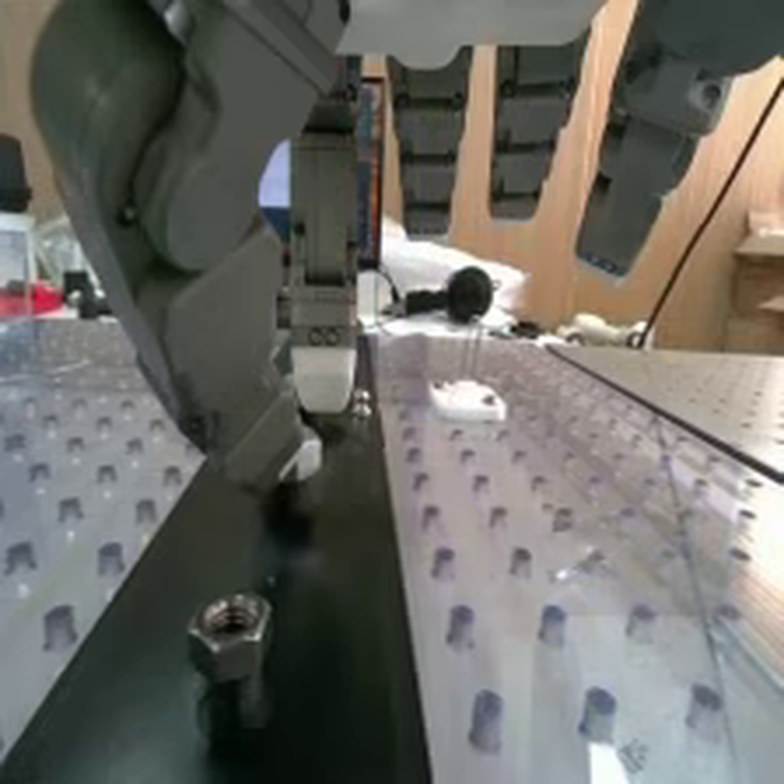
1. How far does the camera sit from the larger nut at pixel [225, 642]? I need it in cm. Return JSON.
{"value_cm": 8}
